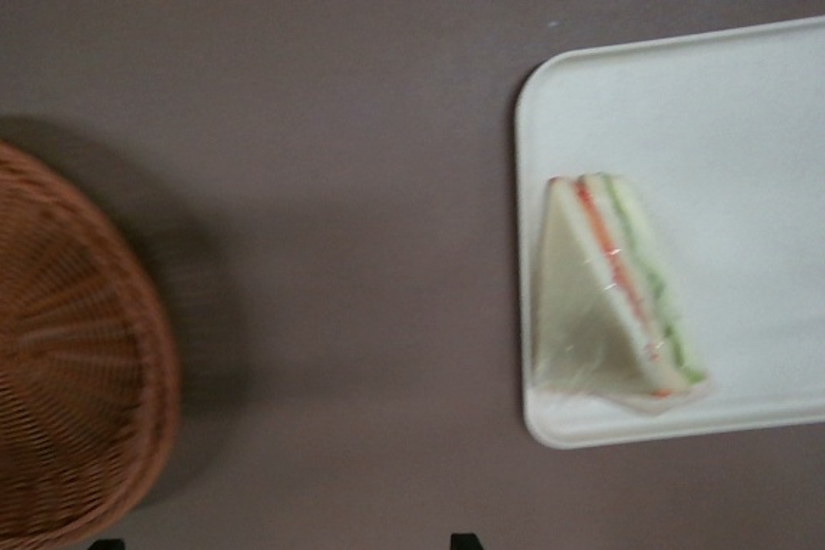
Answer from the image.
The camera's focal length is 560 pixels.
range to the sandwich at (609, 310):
360 mm.
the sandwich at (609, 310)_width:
88 mm.
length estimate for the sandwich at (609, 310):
155 mm.
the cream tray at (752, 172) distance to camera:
355 mm.
